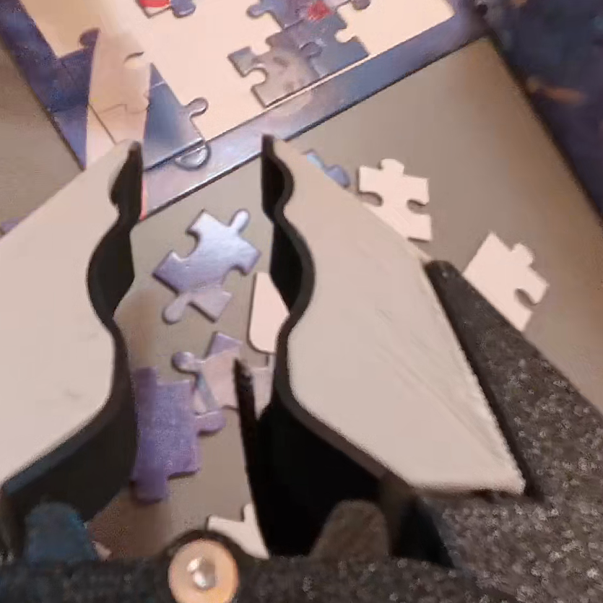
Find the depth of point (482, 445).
7.4 centimeters.
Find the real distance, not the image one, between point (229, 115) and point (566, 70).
15.8 centimeters.
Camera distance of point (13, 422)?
6.8 centimeters.
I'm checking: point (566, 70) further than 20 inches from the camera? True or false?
False.
